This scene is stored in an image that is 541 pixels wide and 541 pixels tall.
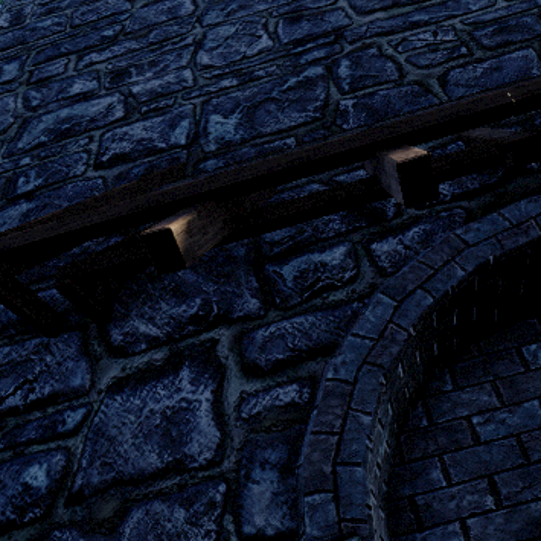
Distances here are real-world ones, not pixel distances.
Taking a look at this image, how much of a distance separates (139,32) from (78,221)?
3.84m

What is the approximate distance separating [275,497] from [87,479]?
102 cm

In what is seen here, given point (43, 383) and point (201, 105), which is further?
point (201, 105)

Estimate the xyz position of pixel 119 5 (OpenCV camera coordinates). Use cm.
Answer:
(-174, -314, 629)

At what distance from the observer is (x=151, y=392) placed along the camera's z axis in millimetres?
2784

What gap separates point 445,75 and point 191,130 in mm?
2102

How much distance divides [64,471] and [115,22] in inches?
204

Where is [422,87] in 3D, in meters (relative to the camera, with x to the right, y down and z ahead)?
(1.19, -1.40, 3.73)

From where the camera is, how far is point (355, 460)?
212 cm

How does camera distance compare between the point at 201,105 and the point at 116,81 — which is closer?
the point at 201,105

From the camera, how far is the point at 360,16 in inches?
182

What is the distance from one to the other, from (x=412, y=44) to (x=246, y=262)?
2.49m

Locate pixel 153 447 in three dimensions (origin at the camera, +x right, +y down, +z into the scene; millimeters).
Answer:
(-591, 924, 2574)

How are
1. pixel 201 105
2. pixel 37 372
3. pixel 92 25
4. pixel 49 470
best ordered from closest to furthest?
pixel 49 470
pixel 37 372
pixel 201 105
pixel 92 25

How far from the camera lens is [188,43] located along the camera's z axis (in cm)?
522

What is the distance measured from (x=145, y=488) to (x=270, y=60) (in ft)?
12.2

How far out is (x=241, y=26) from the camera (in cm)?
513

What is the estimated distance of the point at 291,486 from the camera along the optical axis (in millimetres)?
2224

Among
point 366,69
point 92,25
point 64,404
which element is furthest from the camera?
point 92,25

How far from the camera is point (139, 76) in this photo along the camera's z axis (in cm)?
506

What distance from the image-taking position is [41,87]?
5491 mm

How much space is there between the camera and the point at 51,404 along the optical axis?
2946mm

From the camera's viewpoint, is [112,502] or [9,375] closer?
[112,502]
